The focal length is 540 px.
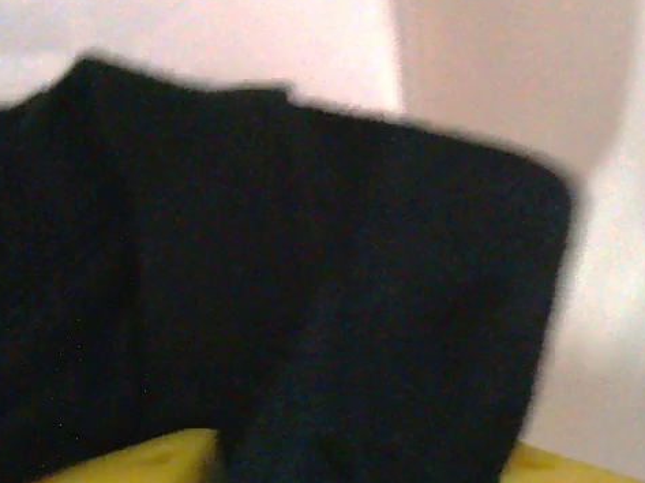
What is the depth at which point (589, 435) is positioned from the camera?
172 millimetres

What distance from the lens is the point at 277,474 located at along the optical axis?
70mm

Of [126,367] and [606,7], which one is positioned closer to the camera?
[126,367]

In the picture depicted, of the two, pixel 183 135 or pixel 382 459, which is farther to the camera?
pixel 183 135

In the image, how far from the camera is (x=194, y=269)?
0.094 m

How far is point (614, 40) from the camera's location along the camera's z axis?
0.143m

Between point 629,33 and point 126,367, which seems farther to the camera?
point 629,33

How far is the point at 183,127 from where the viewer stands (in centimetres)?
10.7

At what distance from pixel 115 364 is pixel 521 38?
0.477 feet

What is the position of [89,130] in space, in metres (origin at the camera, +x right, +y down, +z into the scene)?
(-0.044, -0.021, 0.104)

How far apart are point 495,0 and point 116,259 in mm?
136

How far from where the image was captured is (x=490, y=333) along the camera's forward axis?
3.08 inches

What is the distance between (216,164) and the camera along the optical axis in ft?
0.340

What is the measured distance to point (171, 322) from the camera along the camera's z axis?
9.1 cm

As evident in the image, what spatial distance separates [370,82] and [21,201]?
0.097 meters

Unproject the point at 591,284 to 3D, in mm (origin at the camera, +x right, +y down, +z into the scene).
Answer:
(82, 13, 161)

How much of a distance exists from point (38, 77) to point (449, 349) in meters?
0.099
